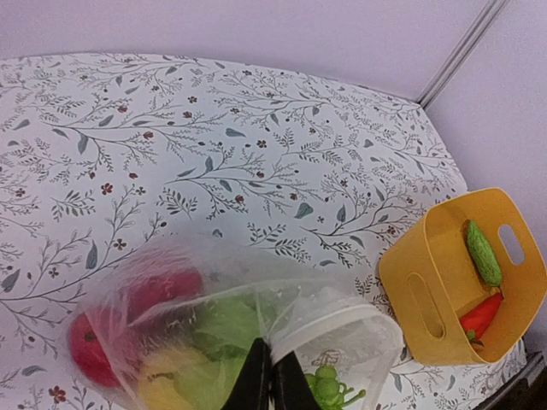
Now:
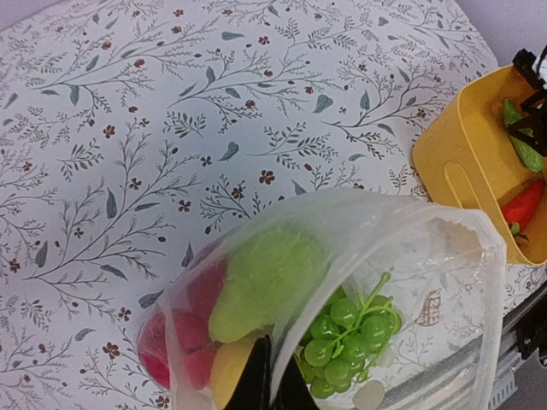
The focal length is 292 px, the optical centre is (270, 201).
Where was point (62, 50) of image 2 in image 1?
[82, 98]
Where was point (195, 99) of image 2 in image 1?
[191, 183]
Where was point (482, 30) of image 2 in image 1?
[456, 157]
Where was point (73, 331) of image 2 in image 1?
[22, 365]
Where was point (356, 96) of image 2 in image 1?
[335, 208]
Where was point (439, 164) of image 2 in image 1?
[402, 275]
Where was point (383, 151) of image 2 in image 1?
[352, 260]
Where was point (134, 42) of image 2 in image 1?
[148, 114]
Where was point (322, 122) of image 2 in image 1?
[301, 227]
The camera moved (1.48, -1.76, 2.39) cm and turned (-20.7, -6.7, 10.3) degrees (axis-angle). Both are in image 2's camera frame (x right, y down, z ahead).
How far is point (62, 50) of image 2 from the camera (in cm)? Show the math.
Same point in image 1: (82, 98)
Lens distortion: too large to triangulate
Depth ≈ 32.7 cm
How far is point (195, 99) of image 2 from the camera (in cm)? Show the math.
Same point in image 1: (191, 183)
Lens distortion: too large to triangulate
Depth ≈ 32.7 cm
